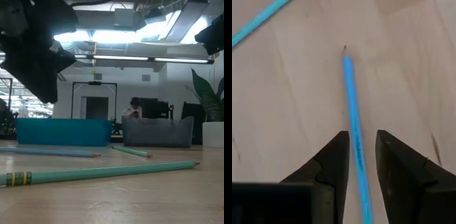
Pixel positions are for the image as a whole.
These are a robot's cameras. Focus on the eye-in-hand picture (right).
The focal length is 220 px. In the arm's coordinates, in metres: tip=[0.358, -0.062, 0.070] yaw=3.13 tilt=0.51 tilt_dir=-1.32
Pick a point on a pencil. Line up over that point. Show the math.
Pencil: at (352, 108)
Spot straight below the gripper: (366, 138)
Error right in the image ≈ -0.011 m
Error up in the image ≈ 0.025 m
Image right, in the arm's axes = (cos(yaw), sin(yaw)) = (cos(3.13), sin(3.13)) = (-1.000, 0.012)
Image up, in the arm's axes = (-sin(yaw), cos(yaw)) = (-0.012, -1.000)
Move = error right × image right + error up × image up = -0.011 × (-1.000, 0.012) + 0.025 × (-0.012, -1.000) = (0.011, -0.025) m
Goal = tip + move = (0.358, -0.062) + (0.011, -0.025) = (0.369, -0.087) m
Length of the move = √(0.011² + (-0.025)²) = 0.027 m
Already lined up (within 0.02 m)? 0.027 ≥ 0.02, so no
